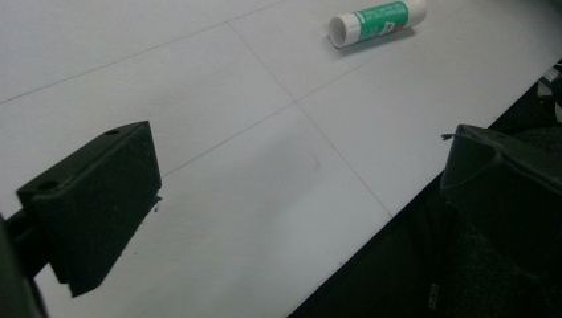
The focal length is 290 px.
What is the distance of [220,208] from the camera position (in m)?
0.174

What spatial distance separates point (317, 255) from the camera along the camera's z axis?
0.573 ft

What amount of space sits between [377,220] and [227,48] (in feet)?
0.560

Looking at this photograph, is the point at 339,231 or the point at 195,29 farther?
the point at 195,29

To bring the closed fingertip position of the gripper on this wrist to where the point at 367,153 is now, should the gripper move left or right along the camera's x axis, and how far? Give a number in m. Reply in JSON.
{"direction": "right", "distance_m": 0.059}

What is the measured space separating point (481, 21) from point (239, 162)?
1.037ft

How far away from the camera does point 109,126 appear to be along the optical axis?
18.1cm

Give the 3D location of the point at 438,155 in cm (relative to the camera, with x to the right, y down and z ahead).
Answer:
(12.3, -0.3, 22.5)

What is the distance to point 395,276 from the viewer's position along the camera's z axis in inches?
7.63

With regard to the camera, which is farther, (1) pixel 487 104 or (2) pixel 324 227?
(1) pixel 487 104

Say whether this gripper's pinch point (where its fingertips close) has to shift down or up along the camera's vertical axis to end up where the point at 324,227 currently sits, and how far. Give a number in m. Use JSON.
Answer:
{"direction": "down", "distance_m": 0.048}

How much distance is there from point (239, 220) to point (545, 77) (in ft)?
1.216

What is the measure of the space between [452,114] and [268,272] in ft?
0.668

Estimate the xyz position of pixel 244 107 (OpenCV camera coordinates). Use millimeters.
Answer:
(-26, -37, 207)

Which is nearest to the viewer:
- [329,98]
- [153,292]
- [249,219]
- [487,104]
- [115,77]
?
[153,292]

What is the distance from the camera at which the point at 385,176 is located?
207 mm

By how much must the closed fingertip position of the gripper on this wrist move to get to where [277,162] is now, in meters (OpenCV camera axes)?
(-0.007, 0.007, 0.087)

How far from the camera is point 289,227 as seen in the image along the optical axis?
0.178 meters

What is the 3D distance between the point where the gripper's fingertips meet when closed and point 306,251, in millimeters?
90

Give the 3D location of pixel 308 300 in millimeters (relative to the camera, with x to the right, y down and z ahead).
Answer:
(16, 81, 165)

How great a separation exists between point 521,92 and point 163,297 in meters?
0.351

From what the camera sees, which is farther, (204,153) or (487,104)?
(487,104)

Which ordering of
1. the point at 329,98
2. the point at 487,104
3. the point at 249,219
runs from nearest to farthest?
the point at 249,219 < the point at 329,98 < the point at 487,104

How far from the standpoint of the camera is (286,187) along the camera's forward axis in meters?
0.189

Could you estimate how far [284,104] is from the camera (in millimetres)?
216

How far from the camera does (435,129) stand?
236mm

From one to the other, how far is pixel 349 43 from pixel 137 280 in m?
0.229
